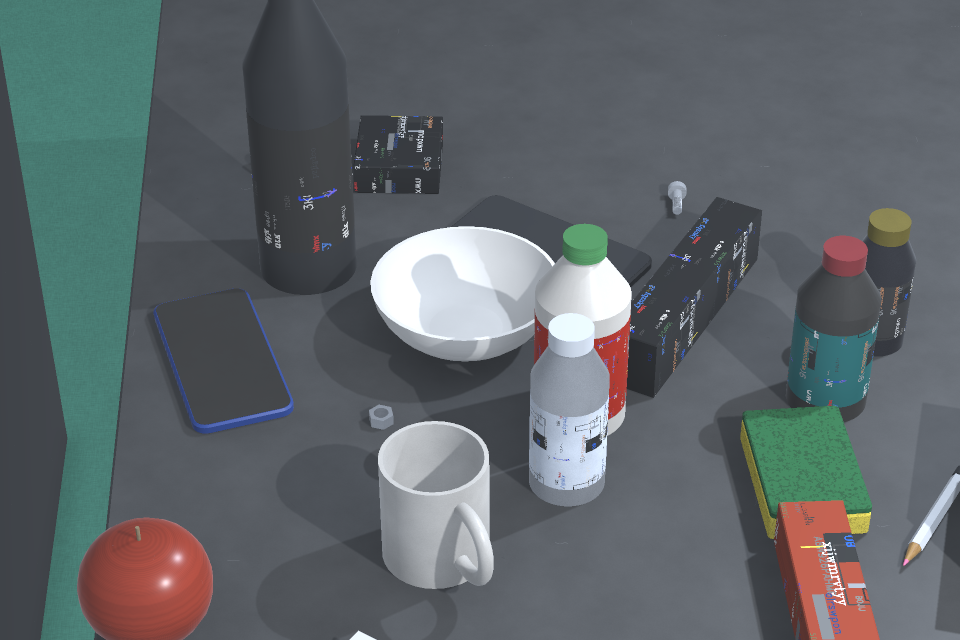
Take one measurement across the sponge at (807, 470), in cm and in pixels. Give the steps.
Actual size ≈ 7.3 cm
Opposite edges: (754, 486), (855, 457)
Size in the image = sqrt((855 - 754)^2 + (486 - 457)^2) = 105 px
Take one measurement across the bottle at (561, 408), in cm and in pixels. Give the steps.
Actual size ≈ 5.1 cm
Opposite edges: (530, 408), (607, 410)
Size in the image = sqrt((607 - 530)^2 + (410 - 408)^2) = 77 px
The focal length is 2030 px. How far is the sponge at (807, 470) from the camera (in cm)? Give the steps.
Distance = focal length * actual size / size in the image = 2030 * 7.3 / 105 = 141.1 cm
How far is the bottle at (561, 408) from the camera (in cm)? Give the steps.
Distance = focal length * actual size / size in the image = 2030 * 5.1 / 77 = 134.5 cm
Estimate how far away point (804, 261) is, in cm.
160.1
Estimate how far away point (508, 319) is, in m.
1.54
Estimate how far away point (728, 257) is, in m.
1.53
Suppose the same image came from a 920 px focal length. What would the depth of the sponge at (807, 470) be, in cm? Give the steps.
Distance = focal length * actual size / size in the image = 920 * 7.3 / 105 = 64.0 cm
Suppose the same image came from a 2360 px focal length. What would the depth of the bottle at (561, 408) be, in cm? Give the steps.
Distance = focal length * actual size / size in the image = 2360 * 5.1 / 77 = 156.3 cm
